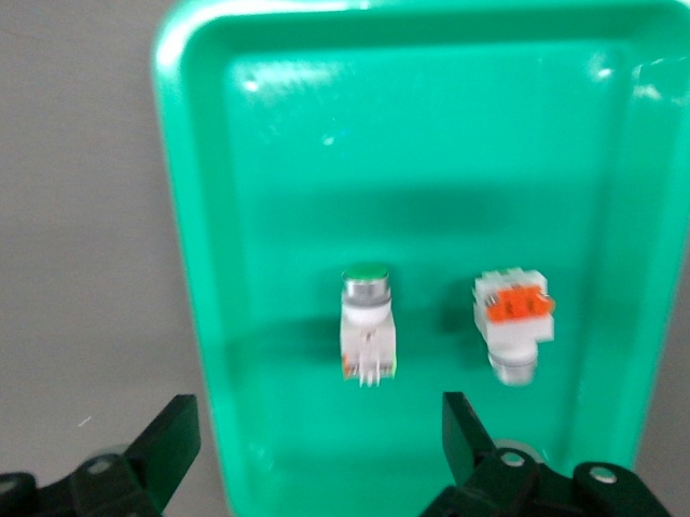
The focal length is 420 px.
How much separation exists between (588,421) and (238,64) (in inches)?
12.00

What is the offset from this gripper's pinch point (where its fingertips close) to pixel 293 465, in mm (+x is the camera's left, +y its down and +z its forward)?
(29, 84, 136)

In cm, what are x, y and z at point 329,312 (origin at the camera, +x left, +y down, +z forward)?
(1.2, 3.1, 26.2)

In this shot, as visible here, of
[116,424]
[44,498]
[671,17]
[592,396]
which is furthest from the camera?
[116,424]

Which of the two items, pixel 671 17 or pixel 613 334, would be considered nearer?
pixel 671 17

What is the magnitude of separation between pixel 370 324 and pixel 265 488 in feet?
0.509

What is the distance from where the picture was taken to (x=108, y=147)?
230mm

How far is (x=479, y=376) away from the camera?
0.276 m

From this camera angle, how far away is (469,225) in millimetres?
243

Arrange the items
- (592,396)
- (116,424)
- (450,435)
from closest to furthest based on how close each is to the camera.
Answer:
(450,435), (592,396), (116,424)

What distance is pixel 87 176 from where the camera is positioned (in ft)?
0.773

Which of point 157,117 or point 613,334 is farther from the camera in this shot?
point 613,334

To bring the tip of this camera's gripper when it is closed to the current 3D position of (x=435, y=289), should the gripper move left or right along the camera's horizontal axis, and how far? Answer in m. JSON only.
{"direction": "right", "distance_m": 0.063}

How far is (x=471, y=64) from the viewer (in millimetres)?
215

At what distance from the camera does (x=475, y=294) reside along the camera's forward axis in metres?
0.244

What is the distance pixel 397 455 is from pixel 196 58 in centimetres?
27.7

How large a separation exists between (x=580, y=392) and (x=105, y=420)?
32.6 cm

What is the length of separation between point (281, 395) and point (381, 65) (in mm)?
212

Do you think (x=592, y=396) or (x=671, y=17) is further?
(x=592, y=396)

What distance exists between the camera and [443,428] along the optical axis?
0.149 metres

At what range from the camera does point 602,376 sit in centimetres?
25.9

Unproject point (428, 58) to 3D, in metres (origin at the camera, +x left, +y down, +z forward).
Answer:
(-0.041, -0.105, 0.214)

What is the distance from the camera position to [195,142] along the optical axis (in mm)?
206

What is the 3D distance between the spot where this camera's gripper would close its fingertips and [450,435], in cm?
5.1

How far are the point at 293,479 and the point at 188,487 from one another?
0.081 metres

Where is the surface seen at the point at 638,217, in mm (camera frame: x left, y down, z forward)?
(-157, -25, 223)

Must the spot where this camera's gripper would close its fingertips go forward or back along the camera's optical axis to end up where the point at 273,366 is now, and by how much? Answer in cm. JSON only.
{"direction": "forward", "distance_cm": 10.9}
